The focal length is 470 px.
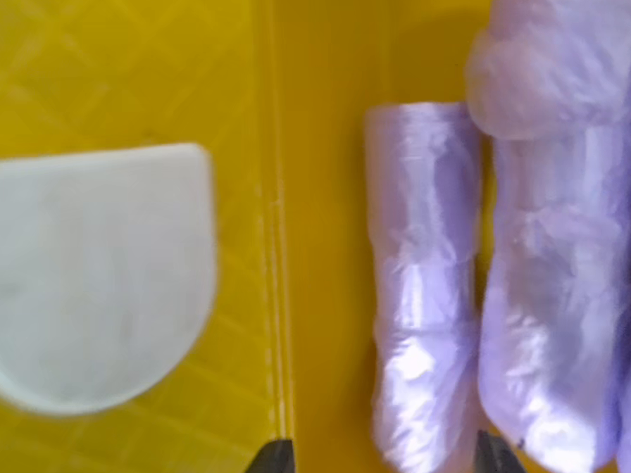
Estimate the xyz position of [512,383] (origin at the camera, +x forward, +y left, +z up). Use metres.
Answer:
(0.109, -0.047, -0.032)

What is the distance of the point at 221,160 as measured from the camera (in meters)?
0.096

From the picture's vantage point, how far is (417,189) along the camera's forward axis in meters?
0.122

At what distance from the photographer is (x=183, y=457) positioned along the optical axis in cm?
10.4

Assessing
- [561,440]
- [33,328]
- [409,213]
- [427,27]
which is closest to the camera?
[33,328]

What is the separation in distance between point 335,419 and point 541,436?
7.0cm

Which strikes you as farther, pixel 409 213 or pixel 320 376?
pixel 320 376

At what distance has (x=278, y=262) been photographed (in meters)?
0.111

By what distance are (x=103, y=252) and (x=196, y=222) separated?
0.59 inches

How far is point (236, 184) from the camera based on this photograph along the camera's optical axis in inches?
3.91

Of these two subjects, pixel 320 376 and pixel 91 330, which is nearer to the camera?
pixel 91 330

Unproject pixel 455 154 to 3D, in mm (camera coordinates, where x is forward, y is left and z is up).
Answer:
(118, -37, 20)

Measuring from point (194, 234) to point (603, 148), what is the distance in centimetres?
8.0

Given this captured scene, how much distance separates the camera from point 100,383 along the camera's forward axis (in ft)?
0.272

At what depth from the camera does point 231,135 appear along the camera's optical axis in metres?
0.096

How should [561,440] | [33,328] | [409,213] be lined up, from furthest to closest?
[409,213]
[561,440]
[33,328]

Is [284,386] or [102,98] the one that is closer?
[102,98]

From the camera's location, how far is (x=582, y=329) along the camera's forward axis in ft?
0.315

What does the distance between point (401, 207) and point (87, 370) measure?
7.8 cm

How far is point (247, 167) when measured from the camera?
0.100 meters

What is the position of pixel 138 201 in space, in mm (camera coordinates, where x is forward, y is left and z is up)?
(81, 28, 6)

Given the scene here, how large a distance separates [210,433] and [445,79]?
0.113 m
